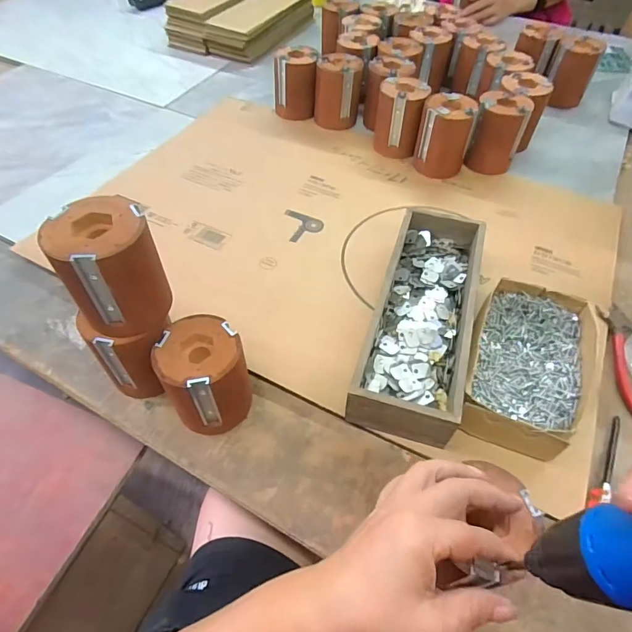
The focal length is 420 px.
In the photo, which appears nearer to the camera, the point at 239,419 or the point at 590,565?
the point at 590,565

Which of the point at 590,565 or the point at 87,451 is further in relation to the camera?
the point at 87,451

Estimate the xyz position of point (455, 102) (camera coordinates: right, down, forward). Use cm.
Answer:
(20.8, -31.9, 63.2)

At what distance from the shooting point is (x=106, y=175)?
2.217 ft

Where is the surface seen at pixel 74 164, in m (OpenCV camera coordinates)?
(-0.392, -0.246, 0.687)

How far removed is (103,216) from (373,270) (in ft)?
1.066

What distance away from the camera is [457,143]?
63.5 cm

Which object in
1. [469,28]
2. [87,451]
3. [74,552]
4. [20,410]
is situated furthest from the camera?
[469,28]

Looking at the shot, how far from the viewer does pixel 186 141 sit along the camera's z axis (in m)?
0.729

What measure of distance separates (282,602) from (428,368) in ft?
0.850

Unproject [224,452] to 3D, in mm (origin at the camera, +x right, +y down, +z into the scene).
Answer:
(-91, 136, 422)

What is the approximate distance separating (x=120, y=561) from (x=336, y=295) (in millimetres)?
577

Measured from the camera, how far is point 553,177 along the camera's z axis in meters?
0.682

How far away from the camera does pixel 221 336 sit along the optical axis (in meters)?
0.389

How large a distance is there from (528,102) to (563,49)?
9.82 inches

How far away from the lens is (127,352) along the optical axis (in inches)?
15.45

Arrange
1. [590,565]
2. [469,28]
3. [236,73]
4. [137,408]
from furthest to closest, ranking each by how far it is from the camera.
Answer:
[236,73]
[469,28]
[137,408]
[590,565]

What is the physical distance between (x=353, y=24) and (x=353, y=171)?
331mm

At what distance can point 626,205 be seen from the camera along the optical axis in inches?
26.11

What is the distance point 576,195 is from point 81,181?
0.772 metres

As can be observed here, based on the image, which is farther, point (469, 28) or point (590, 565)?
point (469, 28)

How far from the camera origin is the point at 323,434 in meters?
0.436

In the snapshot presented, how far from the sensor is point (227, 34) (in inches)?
34.28
